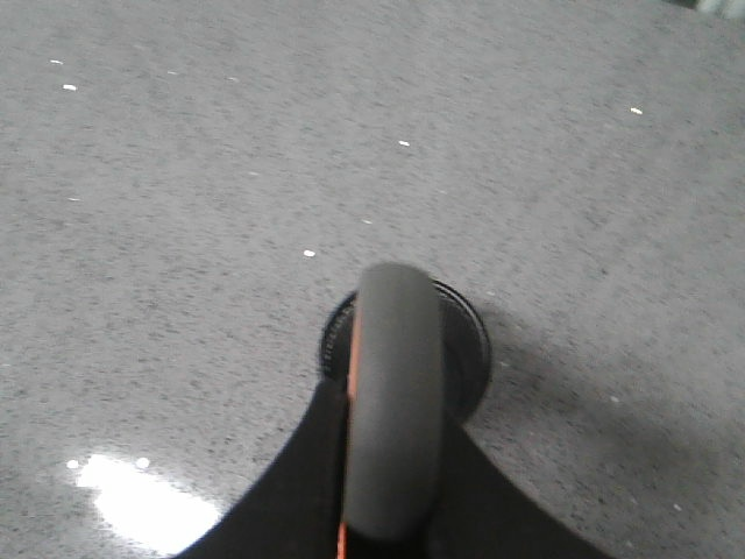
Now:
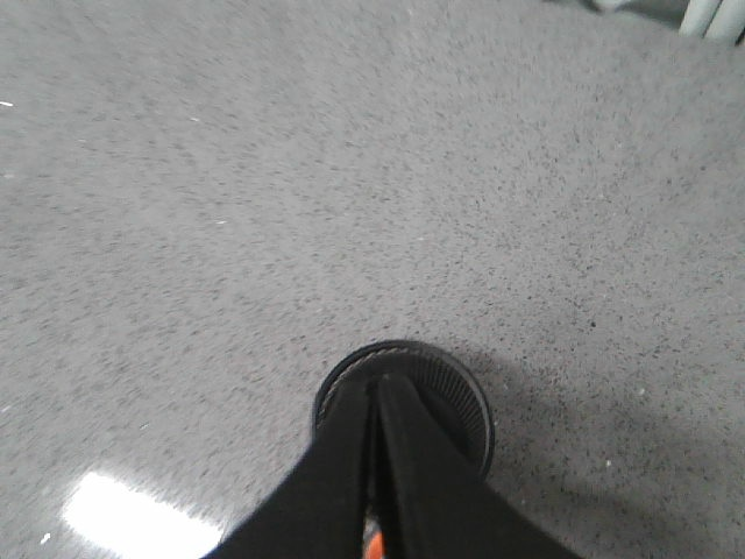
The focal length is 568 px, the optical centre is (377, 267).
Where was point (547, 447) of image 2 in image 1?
[557, 382]
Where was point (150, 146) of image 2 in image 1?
[193, 101]
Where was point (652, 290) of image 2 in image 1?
[663, 243]
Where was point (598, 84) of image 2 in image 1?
[618, 54]
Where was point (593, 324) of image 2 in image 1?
[604, 272]
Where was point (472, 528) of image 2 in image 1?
on the gripper
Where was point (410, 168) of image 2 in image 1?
[435, 126]
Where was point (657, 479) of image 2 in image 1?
[661, 414]
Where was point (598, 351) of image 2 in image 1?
[609, 296]
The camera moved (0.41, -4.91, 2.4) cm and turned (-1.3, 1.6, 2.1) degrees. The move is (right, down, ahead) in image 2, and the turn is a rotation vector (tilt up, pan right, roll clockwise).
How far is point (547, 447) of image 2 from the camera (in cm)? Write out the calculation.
Match in image 1: (557, 382)
Lens distortion: small
Without the rotation = (557, 382) rotated by (1.3, -1.6, -2.1) degrees = (543, 361)
Shift in y = 361 - 447 = -86 px
Pixels from centre = 361 - 267 = 94 px
Depth = (focal length · move down - pixels from centre · move ahead) / shift = (568 · (-4.91) - 94 · 2.4) / (-86) = (-2788.88 - 225.6) / (-86) = -3014.48 / (-86) = 35.1 cm
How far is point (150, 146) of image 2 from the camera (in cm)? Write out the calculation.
Match in image 1: (193, 101)
Lens distortion: small
Without the rotation = (193, 101) rotated by (1.3, -1.6, -2.1) degrees = (168, 93)
Shift in y = 93 - 146 = -53 px
Pixels from centre = 93 - 267 = -174 px
Depth = (focal length · move down - pixels from centre · move ahead) / shift = (568 · (-4.91) - (-174) · 2.4) / (-53) = (-2788.88 - (-417.6)) / (-53) = -2371.28 / (-53) = 44.7 cm
